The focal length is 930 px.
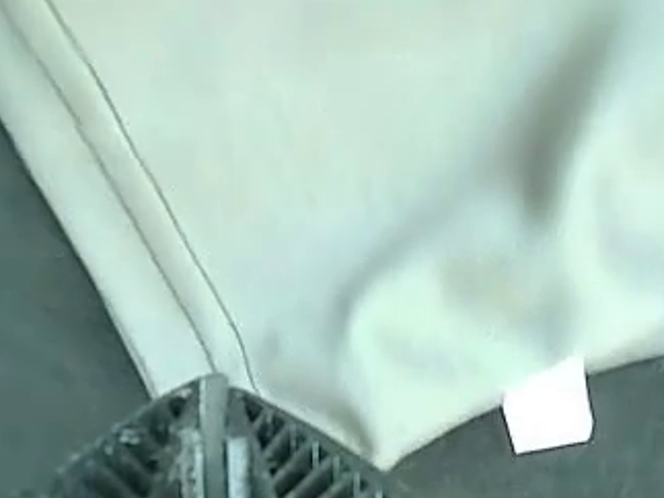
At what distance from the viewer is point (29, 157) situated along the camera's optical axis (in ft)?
0.53

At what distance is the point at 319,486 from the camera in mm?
110

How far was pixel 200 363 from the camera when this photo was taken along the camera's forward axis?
6.82 inches

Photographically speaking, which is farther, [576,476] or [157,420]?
[576,476]

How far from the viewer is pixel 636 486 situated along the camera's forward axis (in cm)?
19.9

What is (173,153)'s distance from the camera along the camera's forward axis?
0.525 feet

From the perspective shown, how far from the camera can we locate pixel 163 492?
10.6cm

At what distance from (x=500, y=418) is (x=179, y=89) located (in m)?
0.09

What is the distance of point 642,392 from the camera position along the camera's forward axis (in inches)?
7.46

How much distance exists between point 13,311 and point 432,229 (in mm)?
80

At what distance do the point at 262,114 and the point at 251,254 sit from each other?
2.5 cm

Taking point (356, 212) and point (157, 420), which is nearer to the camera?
point (157, 420)

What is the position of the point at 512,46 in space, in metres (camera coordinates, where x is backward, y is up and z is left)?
(-0.162, 0.034, -0.031)

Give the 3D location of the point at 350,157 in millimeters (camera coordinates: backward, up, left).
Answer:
(-163, 16, -3)

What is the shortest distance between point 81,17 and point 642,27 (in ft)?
0.30

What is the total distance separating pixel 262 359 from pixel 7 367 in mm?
51

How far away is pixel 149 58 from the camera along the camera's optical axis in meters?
0.16

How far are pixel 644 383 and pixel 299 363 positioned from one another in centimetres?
7.0

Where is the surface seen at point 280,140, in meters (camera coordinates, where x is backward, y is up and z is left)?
(-0.161, 0.018, 0.009)

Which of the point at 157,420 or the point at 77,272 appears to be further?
the point at 77,272

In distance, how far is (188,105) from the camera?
6.23 inches
